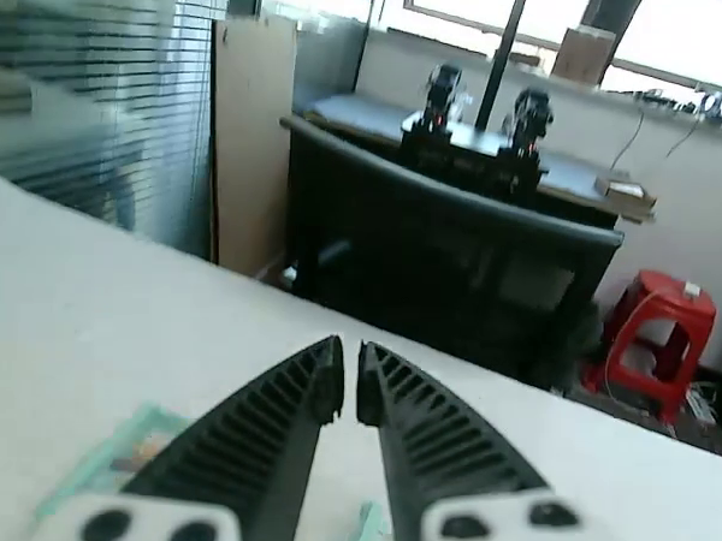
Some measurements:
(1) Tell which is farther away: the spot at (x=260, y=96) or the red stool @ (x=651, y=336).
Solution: red stool @ (x=651, y=336)
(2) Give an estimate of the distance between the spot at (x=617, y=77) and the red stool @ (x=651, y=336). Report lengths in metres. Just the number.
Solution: 0.97
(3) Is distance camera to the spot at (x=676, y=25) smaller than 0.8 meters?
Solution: nope
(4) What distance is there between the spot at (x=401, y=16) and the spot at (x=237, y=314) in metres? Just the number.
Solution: 1.68
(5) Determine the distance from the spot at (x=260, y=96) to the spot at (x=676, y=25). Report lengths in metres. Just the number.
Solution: 1.39
